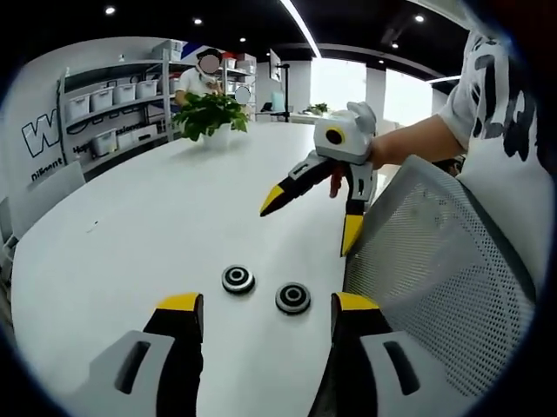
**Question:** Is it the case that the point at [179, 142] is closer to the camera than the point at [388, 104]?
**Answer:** Yes

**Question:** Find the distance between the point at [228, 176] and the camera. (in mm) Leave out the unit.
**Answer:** 543

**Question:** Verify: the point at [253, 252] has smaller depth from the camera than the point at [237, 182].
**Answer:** Yes

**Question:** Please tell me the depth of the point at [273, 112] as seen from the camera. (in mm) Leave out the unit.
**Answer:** 1895

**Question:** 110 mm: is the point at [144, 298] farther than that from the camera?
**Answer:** Yes

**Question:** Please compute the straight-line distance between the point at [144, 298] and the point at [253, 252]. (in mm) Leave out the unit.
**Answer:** 190

